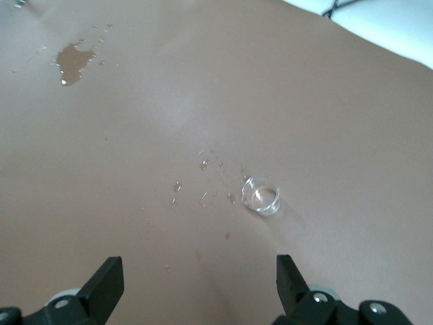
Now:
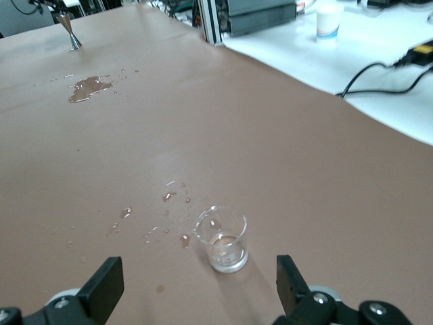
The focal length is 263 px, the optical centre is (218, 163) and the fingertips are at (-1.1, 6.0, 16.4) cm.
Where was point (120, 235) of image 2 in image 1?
[181, 205]
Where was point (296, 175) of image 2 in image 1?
[303, 120]
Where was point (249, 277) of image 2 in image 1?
[286, 214]
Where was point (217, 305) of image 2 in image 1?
[269, 237]
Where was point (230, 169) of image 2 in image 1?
[246, 127]
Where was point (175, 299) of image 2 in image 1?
[240, 240]
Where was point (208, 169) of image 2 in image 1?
[227, 131]
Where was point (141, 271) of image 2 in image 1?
[209, 228]
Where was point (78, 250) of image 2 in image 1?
[156, 224]
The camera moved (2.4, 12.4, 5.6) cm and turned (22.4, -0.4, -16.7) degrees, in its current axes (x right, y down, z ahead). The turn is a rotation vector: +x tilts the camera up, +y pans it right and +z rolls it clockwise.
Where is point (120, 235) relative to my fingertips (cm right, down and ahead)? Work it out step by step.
Same point in image 1: (181, 205)
Lens distortion: small
Corrected for the turn = (181, 205) rotated by (-22.4, 0.4, 16.7) degrees = (149, 307)
Shift in y = 307 − 235 = 72 px
Pixels from centre = 307 − 163 = 144 px
Depth = (focal length × move down − pixels from centre × move ahead) / shift = (263 × 12.4 − 144 × 5.6) / 72 = (3261.2 − 806.4) / 72 = 2454.8 / 72 = 34.1 cm
Right of the camera = (x − centre x) × depth / focal length = (120 − 218) × 34.1 / 263 = -12.7 cm
Down from the camera = (y − centre y) × depth / focal length = (235 − 163) × 34.1 / 263 = 9.3 cm
From the fingertips = (right, down, depth) − fingertips = (-12.7, 9.3, 34.1) − (-1.1, 6.0, 16.4) = (-11.6, 3.3, 17.7) cm
Between the fingers? no
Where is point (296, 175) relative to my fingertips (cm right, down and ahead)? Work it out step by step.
Same point in image 1: (303, 120)
Lens distortion: small
Corrected for the turn = (303, 120) rotated by (-22.4, 0.4, 16.7) degrees = (301, 251)
Shift in y = 251 − 175 = 76 px
Pixels from centre = 251 − 163 = 88 px
Depth = (focal length × move down − pixels from centre × move ahead) / shift = (263 × 12.4 − 88 × 5.6) / 76 = (3261.2 − 492.8) / 76 = 2768.4 / 76 = 36.4 cm
Right of the camera = (x − centre x) × depth / focal length = (296 − 218) × 36.4 / 263 = 10.8 cm
Down from the camera = (y − centre y) × depth / focal length = (175 − 163) × 36.4 / 263 = 1.7 cm
From the fingertips = (right, down, depth) − fingertips = (10.8, 1.7, 36.4) − (-1.1, 6.0, 16.4) = (11.9, -4.3, 20.0) cm
Between the fingers? no
